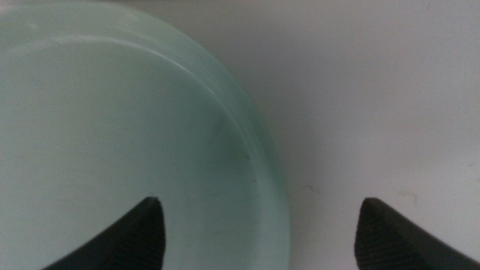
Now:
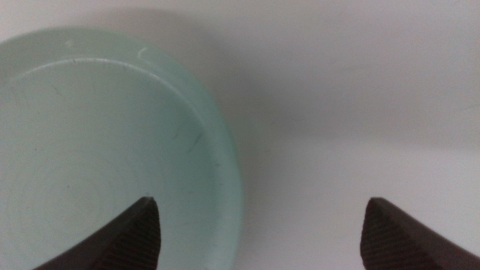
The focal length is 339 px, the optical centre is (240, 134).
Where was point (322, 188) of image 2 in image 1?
out of view
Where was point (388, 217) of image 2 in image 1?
on the gripper
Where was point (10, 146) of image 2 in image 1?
out of view
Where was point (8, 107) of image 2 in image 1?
out of view
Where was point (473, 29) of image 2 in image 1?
out of view
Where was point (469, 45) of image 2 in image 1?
out of view
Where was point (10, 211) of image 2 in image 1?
out of view
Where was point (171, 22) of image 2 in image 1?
out of view
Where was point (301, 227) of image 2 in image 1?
out of view
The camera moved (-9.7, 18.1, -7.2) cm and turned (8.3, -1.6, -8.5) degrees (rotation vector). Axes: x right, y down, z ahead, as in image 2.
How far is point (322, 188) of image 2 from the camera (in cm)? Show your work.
In image 1: out of view, so can't triangulate
Depth by eye ≈ 18.9 cm
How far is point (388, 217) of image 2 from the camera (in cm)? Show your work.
In image 1: it moves with the camera, so can't triangulate
Depth by eye ≈ 9.9 cm
